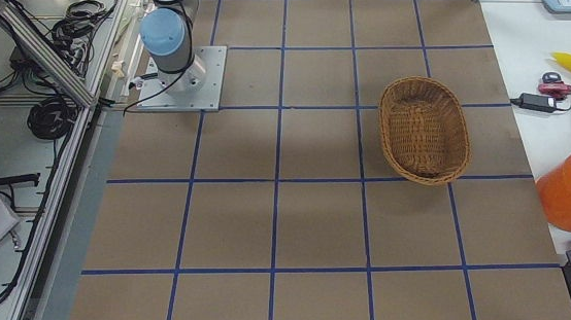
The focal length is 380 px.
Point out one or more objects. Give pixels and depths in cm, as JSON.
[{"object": "black power adapter", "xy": [527, 99], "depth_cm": 126.2}]
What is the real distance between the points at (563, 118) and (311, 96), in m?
0.834
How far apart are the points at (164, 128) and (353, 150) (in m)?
0.575
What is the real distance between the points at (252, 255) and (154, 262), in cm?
24.7
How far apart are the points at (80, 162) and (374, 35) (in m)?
1.645
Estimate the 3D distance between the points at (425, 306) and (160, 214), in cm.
71.8
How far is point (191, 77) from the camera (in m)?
1.163
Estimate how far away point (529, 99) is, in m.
1.263
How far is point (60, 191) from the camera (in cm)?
175.6
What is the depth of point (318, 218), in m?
1.011
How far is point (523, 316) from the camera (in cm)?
88.9
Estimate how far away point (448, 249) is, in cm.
96.8
